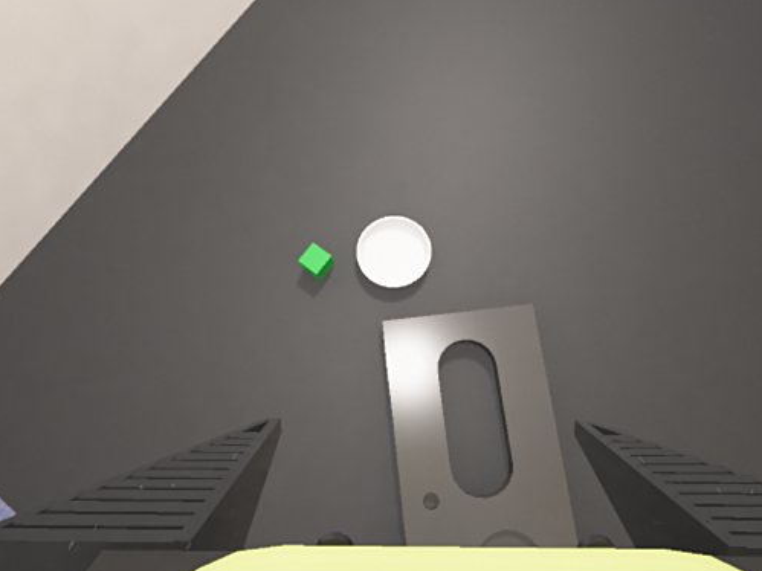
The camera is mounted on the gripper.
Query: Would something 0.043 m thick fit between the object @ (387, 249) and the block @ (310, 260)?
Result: no
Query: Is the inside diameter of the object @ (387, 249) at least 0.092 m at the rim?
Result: no
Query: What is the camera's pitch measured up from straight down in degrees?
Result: 16 deg
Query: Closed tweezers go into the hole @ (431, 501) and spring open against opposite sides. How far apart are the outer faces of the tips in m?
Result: 0.011 m
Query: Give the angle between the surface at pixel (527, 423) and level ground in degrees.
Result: 0 deg
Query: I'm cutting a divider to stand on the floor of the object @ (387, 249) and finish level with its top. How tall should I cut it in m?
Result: 0.009 m
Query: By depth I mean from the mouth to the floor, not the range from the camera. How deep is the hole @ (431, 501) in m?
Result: 0.007 m
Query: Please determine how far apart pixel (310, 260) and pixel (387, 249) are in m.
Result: 0.063 m
